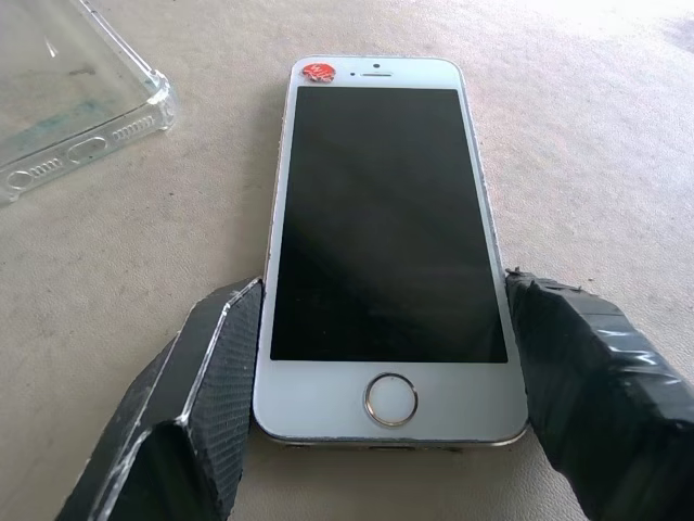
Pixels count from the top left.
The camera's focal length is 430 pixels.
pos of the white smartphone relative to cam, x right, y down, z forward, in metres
(0.010, 0.018, 0.091)

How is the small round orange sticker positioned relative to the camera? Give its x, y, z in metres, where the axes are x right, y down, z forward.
(-0.006, -0.059, 0.135)

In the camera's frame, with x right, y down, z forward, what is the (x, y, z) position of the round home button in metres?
(0.010, 0.027, 0.084)

